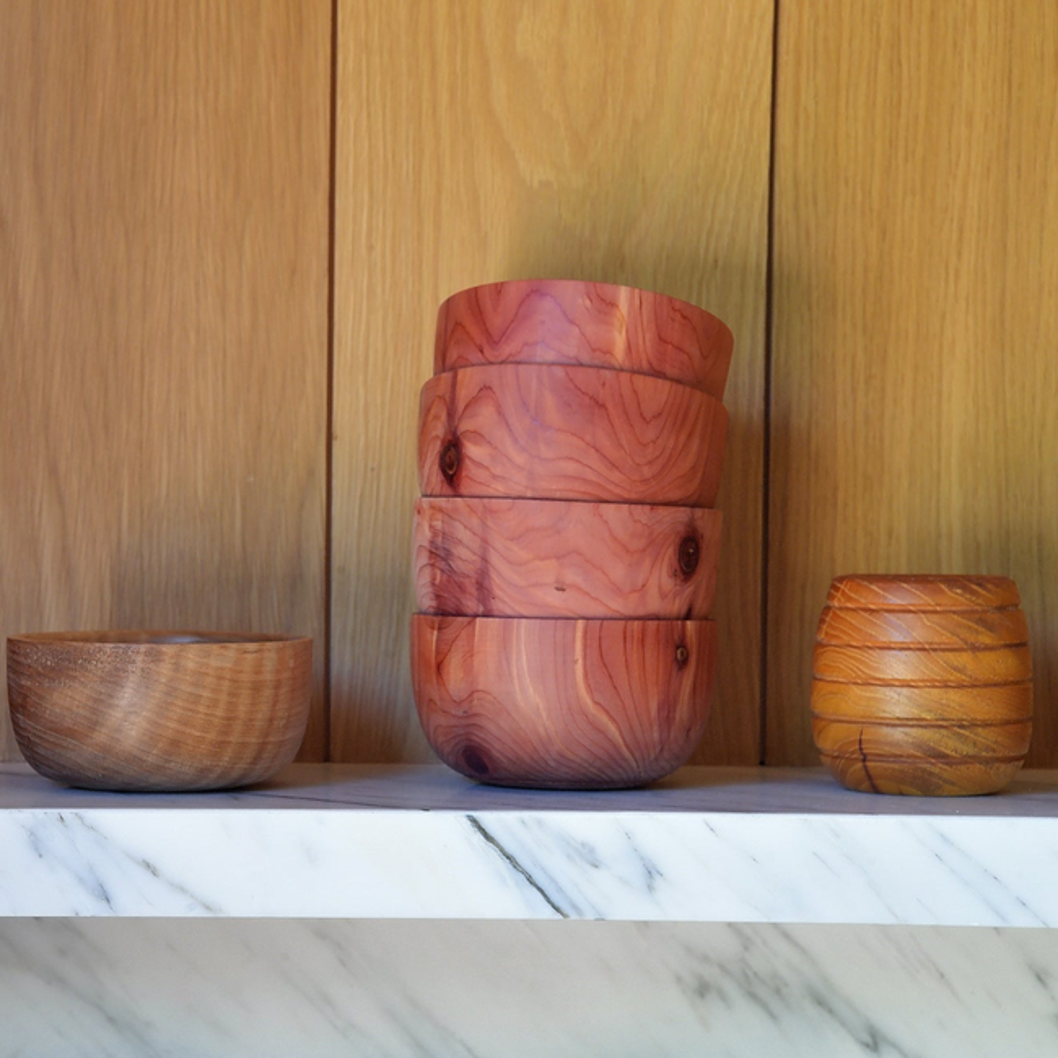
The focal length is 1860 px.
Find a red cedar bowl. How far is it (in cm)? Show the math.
Pixel: (568, 435)
Edge pixels: (419, 428), (725, 441)
Size in the image = sqrt((725 - 419)^2 + (441 - 428)^2) = 306 px
Real size ≈ 13.6 cm
Distance = focal length * real size / size in the image = 1860 * 13.6 / 306 = 82.7 cm
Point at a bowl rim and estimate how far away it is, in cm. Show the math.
Pixel: (155, 638)
Edge pixels: (8, 638), (311, 638)
Size in the image = 311 - 8 = 303 px
Real size ≈ 14.5 cm
Distance = focal length * real size / size in the image = 1860 * 14.5 / 303 = 89.0 cm
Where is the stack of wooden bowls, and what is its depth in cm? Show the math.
Pixel: (568, 534)
Edge pixels: (554, 783), (583, 285)
Size in the image = sqrt((583 - 554)^2 + (783 - 285)^2) = 499 px
Real size ≈ 22.2 cm
Distance = focal length * real size / size in the image = 1860 * 22.2 / 499 = 82.7 cm
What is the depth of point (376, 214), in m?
0.976
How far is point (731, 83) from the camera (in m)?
0.971
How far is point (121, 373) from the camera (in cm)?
97.5
